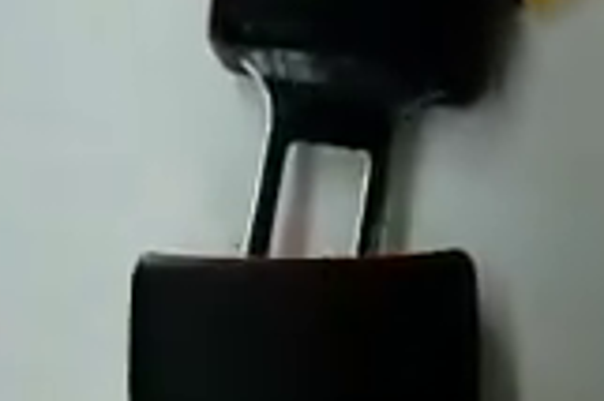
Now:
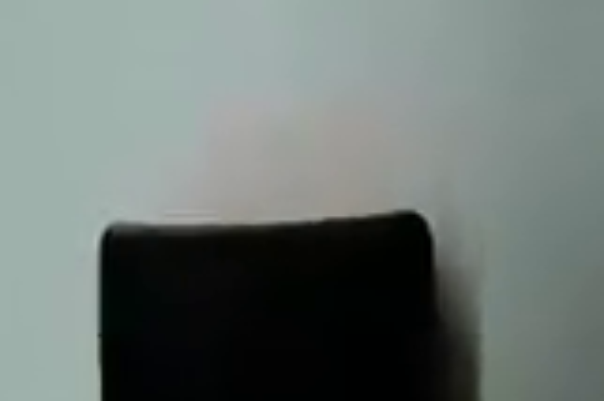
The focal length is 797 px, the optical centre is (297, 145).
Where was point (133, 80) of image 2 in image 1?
out of view
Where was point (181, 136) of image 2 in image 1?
out of view
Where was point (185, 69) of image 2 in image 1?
out of view
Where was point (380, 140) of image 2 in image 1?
out of view
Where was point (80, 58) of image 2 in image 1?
out of view
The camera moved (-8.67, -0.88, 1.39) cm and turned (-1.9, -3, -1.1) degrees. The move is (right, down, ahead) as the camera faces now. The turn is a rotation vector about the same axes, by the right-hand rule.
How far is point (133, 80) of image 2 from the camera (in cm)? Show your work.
Match in image 1: out of view, so can't triangulate
Estimated depth ≈ 15.5 cm
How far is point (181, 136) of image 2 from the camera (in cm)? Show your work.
Match in image 1: out of view, so can't triangulate
Estimated depth ≈ 15.0 cm
